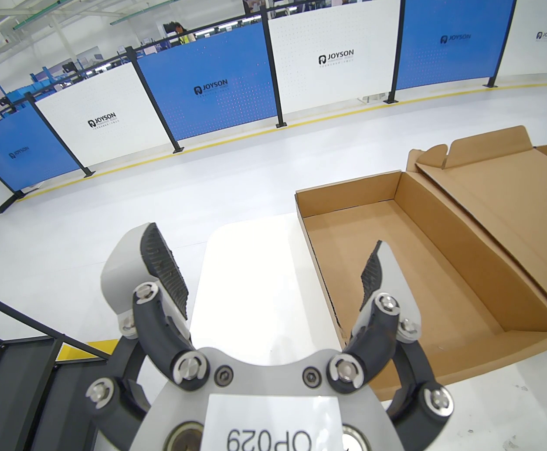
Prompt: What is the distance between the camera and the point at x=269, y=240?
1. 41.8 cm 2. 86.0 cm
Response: 1

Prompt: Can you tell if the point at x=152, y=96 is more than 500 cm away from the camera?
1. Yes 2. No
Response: 2

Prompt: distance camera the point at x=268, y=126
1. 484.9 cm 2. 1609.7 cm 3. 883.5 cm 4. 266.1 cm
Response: 4

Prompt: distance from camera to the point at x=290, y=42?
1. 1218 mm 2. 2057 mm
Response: 2

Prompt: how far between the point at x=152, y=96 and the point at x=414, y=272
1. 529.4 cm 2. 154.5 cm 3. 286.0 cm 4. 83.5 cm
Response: 3

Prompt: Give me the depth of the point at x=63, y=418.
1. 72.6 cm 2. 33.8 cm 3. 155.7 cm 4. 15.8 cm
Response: 1

